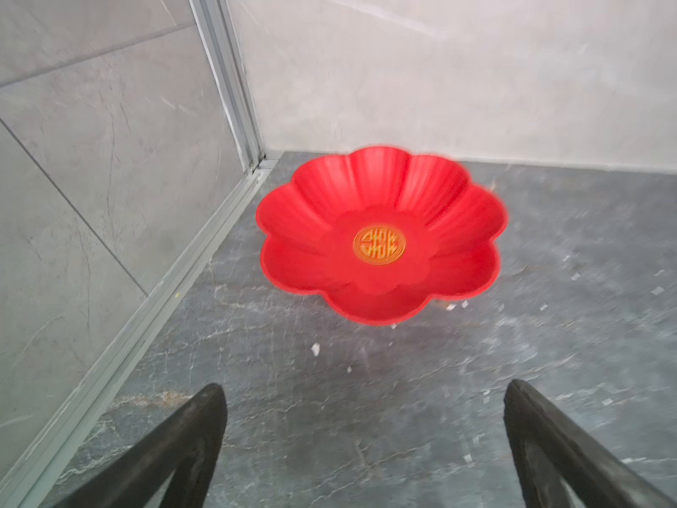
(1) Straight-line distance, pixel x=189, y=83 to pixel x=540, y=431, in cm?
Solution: 49.6 cm
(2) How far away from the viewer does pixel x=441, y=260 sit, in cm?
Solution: 29.6 cm
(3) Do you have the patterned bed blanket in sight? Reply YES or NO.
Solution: NO
